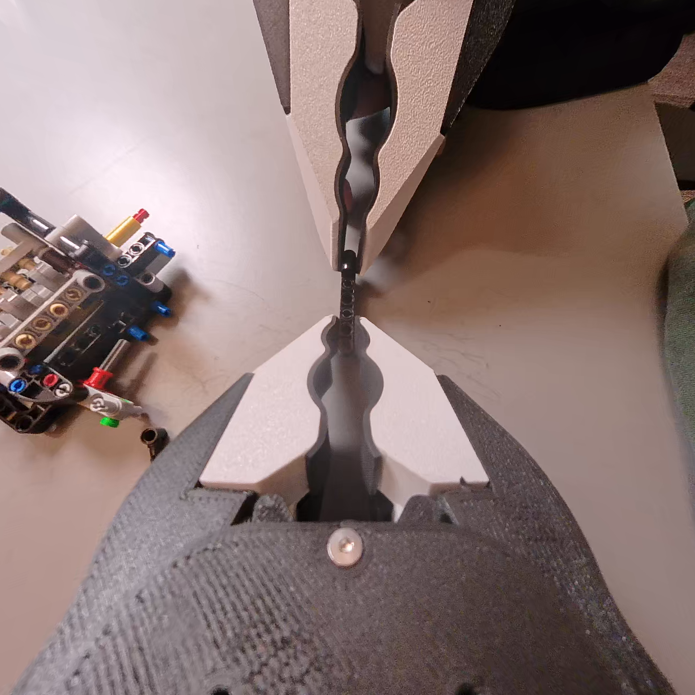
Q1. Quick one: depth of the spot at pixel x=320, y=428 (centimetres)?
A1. 7.7

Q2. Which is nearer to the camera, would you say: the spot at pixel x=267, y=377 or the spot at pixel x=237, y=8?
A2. spot at pixel x=267, y=377

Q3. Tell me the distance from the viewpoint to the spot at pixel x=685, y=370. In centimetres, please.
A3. 15.3

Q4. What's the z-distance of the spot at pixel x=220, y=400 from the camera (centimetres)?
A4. 8.6

